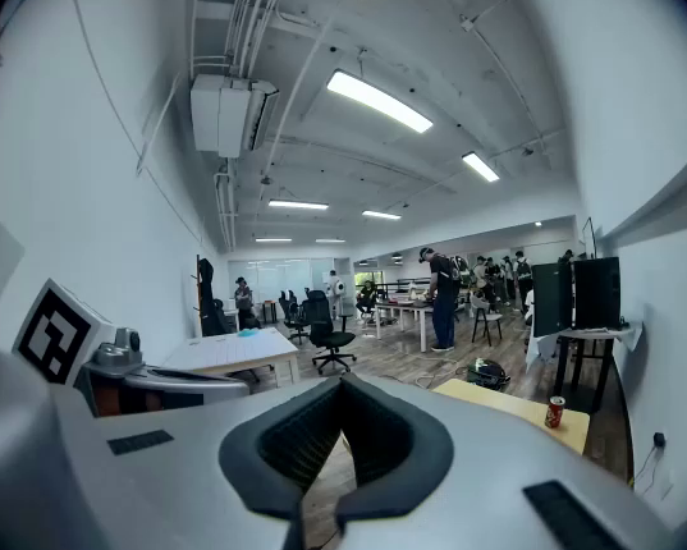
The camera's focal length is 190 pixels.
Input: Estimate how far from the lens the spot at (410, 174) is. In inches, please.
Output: ~145.8 in
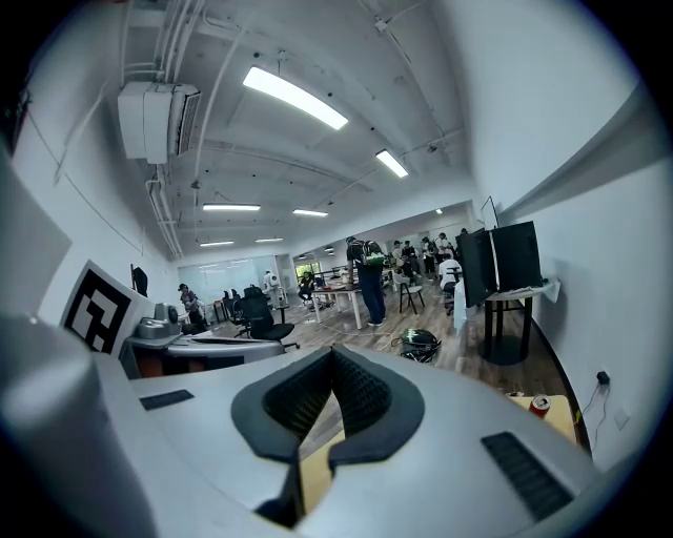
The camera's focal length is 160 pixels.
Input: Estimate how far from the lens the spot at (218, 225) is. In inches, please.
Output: ~194.2 in
